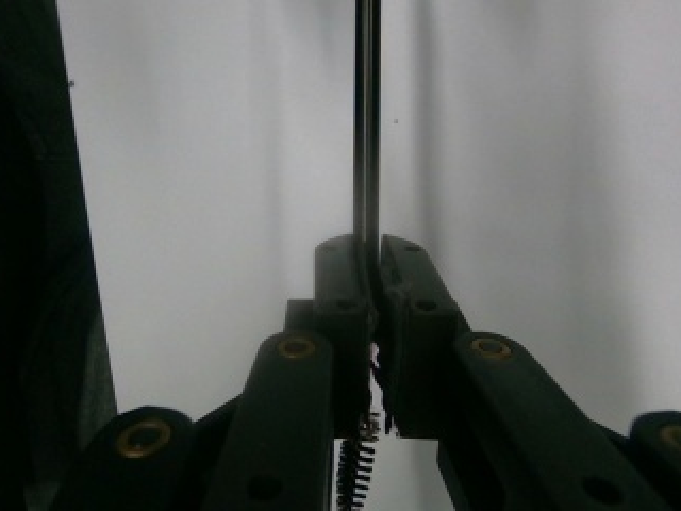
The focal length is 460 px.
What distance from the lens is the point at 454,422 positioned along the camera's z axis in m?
0.074

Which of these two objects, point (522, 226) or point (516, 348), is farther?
point (522, 226)

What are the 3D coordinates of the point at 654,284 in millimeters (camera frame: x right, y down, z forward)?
(118, 11, 179)

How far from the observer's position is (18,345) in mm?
212

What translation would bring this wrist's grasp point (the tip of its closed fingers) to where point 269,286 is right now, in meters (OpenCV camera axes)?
(-0.032, 0.006, 0.067)

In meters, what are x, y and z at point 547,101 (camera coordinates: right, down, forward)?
(0.078, -0.058, 0.177)

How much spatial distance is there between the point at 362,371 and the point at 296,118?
125 millimetres

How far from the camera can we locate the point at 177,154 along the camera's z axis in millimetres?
179

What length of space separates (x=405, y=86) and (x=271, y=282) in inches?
3.59

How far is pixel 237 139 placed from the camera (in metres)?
0.178

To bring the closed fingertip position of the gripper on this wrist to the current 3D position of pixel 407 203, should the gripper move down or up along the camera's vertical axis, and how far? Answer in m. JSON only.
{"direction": "up", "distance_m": 0.026}

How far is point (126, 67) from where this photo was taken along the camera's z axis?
0.583 ft

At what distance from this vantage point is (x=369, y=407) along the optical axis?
0.265 feet

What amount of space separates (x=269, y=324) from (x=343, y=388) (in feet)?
0.346

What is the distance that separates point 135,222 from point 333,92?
9.3 centimetres

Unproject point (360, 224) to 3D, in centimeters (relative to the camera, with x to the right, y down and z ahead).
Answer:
(0.4, -0.6, 9.5)

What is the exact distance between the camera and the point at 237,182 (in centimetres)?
17.9

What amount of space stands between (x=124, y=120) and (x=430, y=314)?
156 millimetres

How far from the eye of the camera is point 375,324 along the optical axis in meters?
0.087

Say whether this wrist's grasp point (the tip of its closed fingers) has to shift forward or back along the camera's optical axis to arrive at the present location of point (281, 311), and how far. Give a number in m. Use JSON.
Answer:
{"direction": "forward", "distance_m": 0.067}

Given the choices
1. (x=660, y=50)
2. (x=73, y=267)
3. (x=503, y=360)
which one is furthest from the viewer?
(x=73, y=267)

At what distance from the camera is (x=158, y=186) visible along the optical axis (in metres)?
0.179

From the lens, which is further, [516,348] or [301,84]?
[301,84]

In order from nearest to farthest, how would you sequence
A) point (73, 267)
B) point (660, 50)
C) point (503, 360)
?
point (503, 360), point (660, 50), point (73, 267)

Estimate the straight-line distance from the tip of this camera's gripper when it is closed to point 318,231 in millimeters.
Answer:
70

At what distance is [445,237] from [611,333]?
0.073 m
